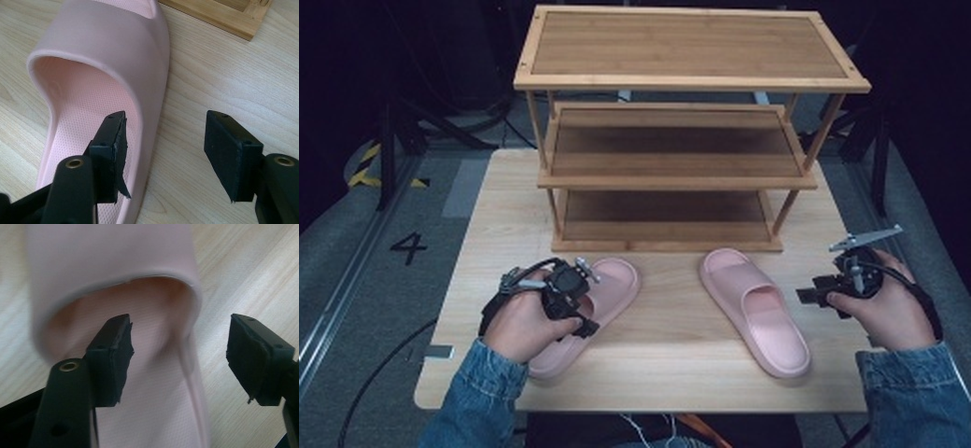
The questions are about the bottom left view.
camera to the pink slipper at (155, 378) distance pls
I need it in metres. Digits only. 0.156
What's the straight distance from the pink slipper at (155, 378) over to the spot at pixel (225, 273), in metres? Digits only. 0.099
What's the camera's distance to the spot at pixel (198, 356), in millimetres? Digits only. 156
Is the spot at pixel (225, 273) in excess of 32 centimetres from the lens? nope
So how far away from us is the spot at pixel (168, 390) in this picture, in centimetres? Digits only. 15.6
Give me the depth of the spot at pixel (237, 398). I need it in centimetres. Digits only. 15.6
